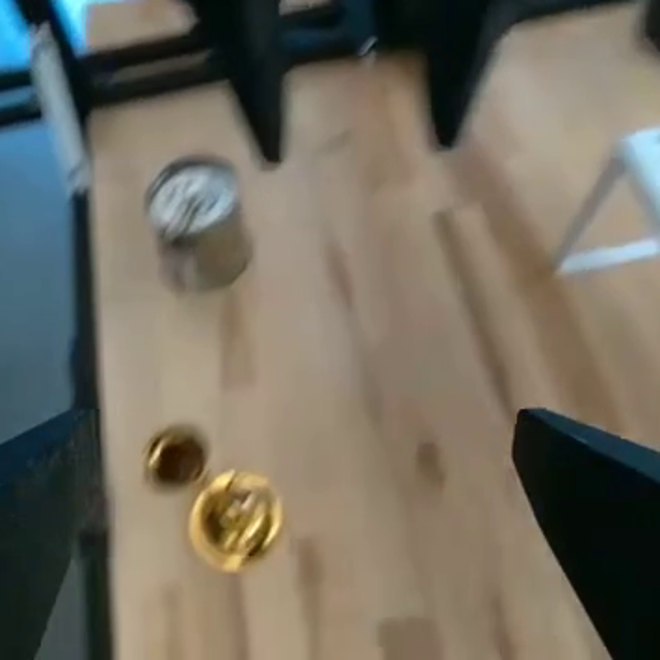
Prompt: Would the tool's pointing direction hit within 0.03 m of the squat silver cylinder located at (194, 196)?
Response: no

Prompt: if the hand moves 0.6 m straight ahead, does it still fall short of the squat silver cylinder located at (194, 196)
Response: no

